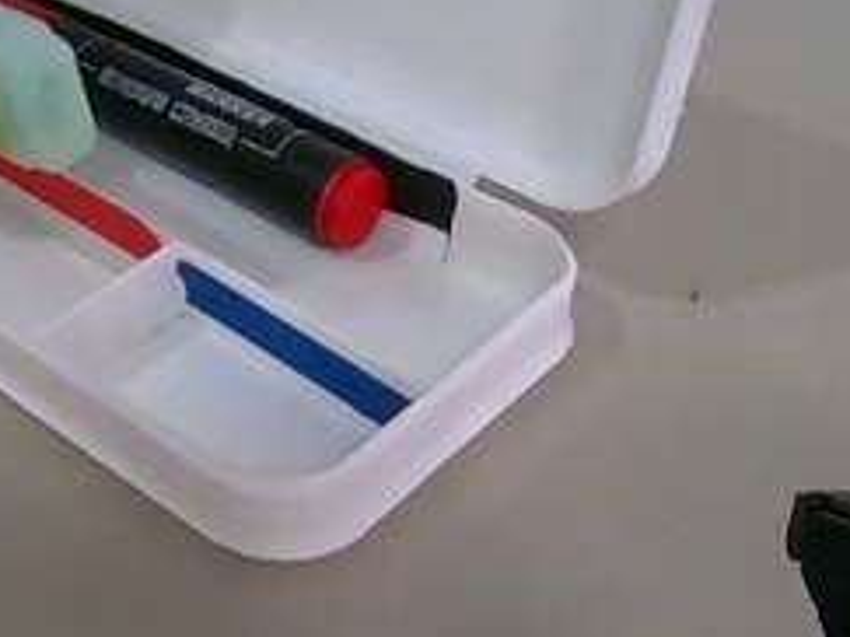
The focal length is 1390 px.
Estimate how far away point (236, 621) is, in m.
0.219
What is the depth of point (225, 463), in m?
0.219
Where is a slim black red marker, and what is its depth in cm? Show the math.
Location: (166, 113)
Edges: (155, 157), (194, 78)
Size in pixels = sqrt((194 - 155)**2 + (157 - 78)**2) = 88 px
Actual size ~ 1.8 cm
Depth = focal length * actual size / size in pixels = 1390 * 1.8 / 88 = 28.4 cm
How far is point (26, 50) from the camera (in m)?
0.243
